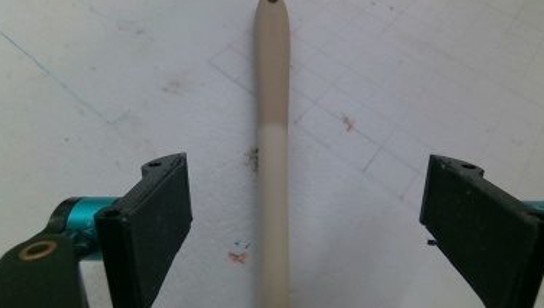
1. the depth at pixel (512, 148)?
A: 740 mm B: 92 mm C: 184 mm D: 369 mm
C
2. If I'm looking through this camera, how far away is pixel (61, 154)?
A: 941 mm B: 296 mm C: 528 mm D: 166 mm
D
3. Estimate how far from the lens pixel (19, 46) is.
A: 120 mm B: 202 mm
B
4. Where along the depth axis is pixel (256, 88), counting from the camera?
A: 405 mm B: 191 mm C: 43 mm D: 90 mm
B
